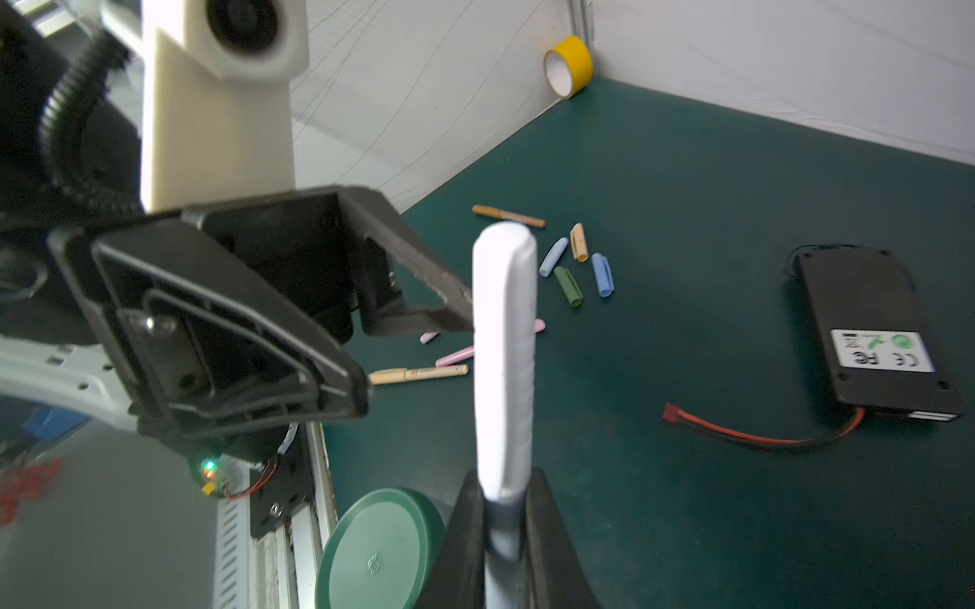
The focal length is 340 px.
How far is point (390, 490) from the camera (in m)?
0.23
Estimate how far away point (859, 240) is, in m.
0.34
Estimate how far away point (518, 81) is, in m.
0.69
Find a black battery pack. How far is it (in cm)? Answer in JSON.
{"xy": [881, 356], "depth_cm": 25.9}
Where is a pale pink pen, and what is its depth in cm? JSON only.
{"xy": [452, 360], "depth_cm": 40.8}
